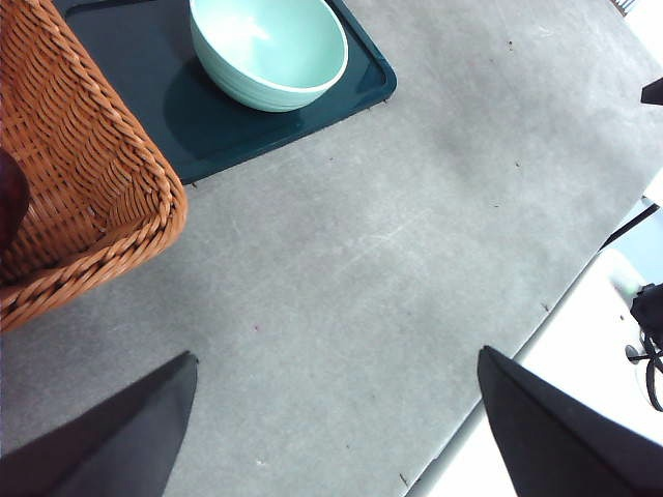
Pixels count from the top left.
Q: From the wrist camera's view, if the gripper slides left, is it moving toward or away from the red apple-like fruit at pixel (x=15, y=192)?
A: toward
Q: Reading the photo left to right like a line of English text, do you come to the red apple-like fruit at pixel (x=15, y=192) after or before the photo's centre?
A: before
